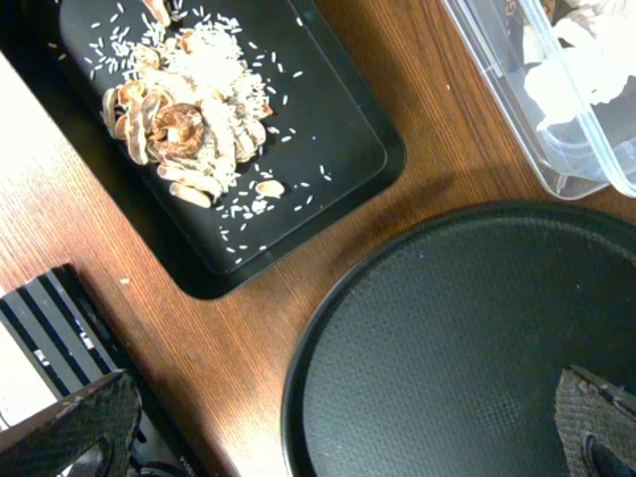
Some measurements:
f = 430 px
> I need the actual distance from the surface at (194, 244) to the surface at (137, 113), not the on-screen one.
Around 10.5 cm.
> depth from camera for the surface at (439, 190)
32.6 cm or so.
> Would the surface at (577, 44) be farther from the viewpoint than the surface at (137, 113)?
No
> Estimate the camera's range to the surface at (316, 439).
36.5 cm.
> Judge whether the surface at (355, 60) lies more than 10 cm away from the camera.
Yes
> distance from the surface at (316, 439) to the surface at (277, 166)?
It's about 23.0 cm.
